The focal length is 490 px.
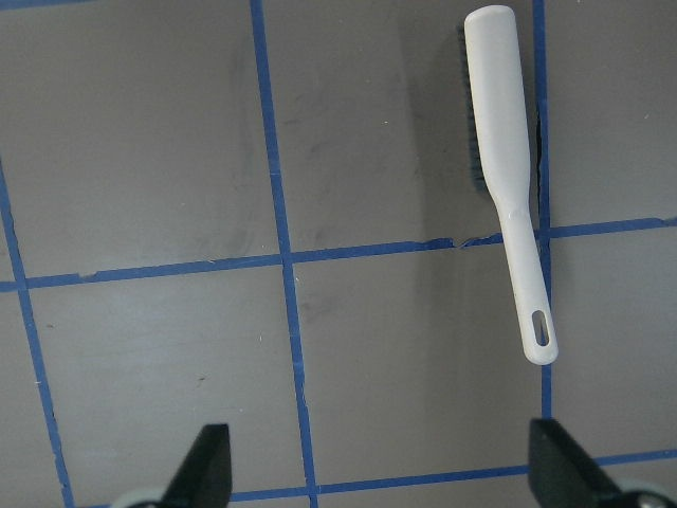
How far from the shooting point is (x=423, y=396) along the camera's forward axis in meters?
0.474

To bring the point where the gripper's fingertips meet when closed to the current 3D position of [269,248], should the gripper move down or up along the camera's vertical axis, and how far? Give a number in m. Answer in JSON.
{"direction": "up", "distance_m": 0.064}

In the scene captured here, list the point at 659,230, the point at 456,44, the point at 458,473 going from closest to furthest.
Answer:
the point at 456,44
the point at 659,230
the point at 458,473

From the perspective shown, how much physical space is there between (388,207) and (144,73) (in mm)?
237

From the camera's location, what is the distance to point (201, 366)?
0.465 metres

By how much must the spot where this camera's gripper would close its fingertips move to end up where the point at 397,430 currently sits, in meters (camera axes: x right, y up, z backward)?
(0.044, -0.113, -0.321)

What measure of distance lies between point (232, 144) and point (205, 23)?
99 mm

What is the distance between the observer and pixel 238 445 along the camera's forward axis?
1.580ft

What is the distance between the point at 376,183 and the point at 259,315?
0.529 feet

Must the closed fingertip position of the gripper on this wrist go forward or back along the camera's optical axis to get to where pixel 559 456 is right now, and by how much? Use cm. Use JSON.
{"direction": "back", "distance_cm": 3.5}

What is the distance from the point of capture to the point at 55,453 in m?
0.481

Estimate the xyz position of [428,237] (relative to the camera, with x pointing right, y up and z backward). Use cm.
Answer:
(8.0, 1.6, -44.4)

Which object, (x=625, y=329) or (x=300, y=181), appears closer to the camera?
(x=300, y=181)

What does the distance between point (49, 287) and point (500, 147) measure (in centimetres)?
41.0

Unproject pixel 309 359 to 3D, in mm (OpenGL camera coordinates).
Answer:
(-29, -98, -465)

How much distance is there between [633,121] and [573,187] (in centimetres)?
7.4

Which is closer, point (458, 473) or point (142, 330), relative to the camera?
point (142, 330)

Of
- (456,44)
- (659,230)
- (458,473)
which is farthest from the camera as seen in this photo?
(458,473)

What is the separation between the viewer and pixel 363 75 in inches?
16.34

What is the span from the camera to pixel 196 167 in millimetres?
428

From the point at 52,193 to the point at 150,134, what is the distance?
0.337 feet

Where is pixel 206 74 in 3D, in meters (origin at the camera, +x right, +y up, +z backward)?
(-0.112, 0.152, -0.413)

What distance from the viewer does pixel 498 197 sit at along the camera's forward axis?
38.4 centimetres

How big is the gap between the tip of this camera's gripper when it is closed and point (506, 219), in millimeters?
266

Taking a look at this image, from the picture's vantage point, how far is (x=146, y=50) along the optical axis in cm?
40.8

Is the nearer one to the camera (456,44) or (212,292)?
(456,44)

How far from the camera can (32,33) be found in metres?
0.404
